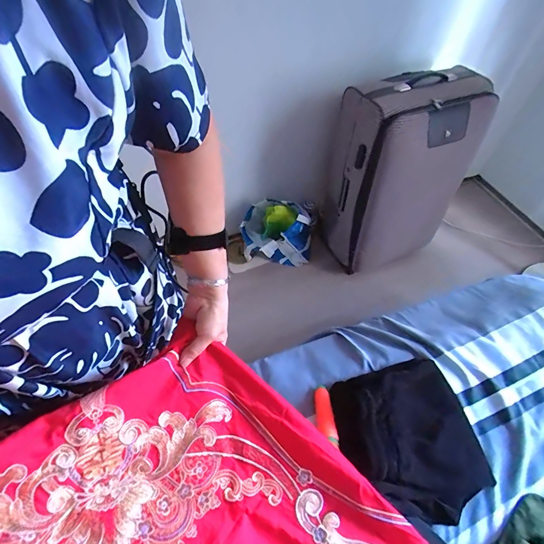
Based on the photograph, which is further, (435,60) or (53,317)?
(435,60)

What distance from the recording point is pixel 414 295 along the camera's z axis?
1.397m

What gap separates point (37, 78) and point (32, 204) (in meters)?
0.062

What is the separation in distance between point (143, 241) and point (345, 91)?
90.5cm

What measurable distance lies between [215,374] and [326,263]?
1138 millimetres

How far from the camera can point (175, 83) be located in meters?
0.234

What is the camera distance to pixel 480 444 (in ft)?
2.013

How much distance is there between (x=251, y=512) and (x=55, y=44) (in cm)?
53.3

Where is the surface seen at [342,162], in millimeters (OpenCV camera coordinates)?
(250, -386, 1153)

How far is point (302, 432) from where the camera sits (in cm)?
47.5

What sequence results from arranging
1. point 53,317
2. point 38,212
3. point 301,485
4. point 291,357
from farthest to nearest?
point 291,357
point 301,485
point 53,317
point 38,212

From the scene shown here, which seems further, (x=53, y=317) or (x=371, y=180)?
(x=371, y=180)

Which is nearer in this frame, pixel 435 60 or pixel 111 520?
pixel 111 520

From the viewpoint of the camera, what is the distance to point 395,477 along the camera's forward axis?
1.751 feet

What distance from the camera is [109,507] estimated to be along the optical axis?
39.8 cm

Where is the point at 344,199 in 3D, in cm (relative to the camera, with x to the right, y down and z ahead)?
(27.9, -28.1, 125.8)

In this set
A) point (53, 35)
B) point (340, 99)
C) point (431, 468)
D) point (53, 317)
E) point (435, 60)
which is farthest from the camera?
point (435, 60)

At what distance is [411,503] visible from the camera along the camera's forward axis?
1.748 feet

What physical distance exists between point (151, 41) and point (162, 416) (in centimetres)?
41.9

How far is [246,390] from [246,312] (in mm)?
940

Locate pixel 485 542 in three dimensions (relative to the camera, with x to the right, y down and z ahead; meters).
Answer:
(0.357, 0.451, 0.538)

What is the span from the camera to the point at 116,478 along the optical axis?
405 mm

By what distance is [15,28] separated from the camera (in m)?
0.137
